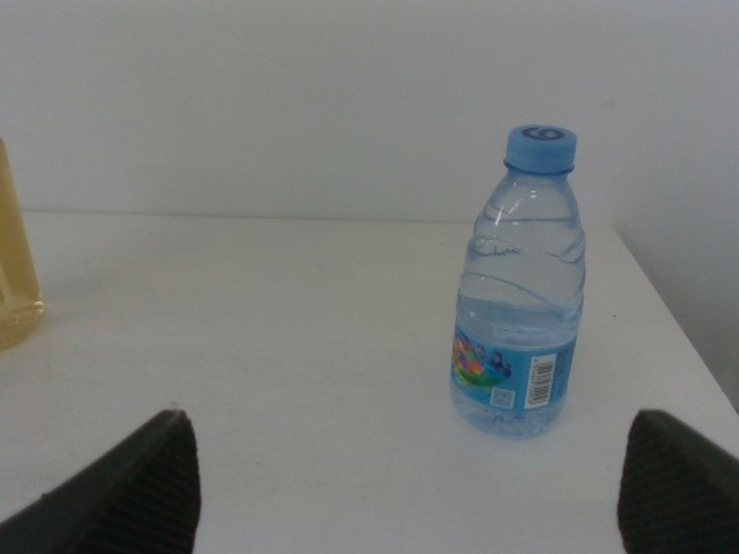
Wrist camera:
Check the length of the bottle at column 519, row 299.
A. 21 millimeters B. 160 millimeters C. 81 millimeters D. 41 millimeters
B
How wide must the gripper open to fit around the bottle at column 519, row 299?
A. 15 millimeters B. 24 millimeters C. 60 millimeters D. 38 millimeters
C
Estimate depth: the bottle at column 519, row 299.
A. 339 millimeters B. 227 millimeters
A
